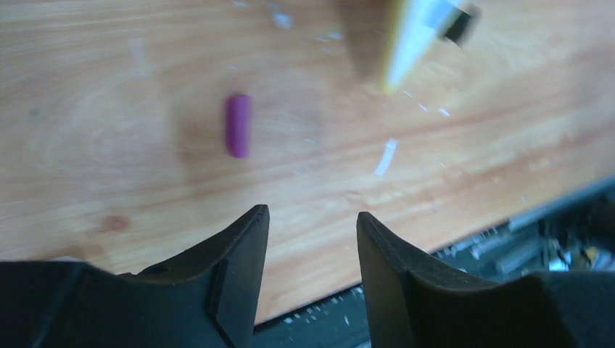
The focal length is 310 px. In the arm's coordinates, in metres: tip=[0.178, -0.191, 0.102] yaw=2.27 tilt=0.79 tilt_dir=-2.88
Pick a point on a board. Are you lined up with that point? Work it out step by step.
Board: pixel (125, 184)
Going straight down, the gripper lands at: (264, 181)
Offset right in the picture ≈ -0.090 m
Offset up in the picture ≈ 0.004 m
Picture right, in the arm's axes = (cos(yaw), sin(yaw)) = (cos(2.27), sin(2.27)) = (-0.644, 0.765)
Picture up, in the arm's axes = (-sin(yaw), cos(yaw)) = (-0.765, -0.644)
Move = offset right · picture right + offset up · picture up = -0.090 · (-0.644, 0.765) + 0.004 · (-0.765, -0.644) = (0.055, -0.071) m
New position = tip + move = (0.178, -0.191) + (0.055, -0.071) = (0.233, -0.262) m
Distance to move = √(0.055² + (-0.071)²) = 0.090 m
Lined up (within 0.02 m)? 0.090 ≥ 0.02, so no
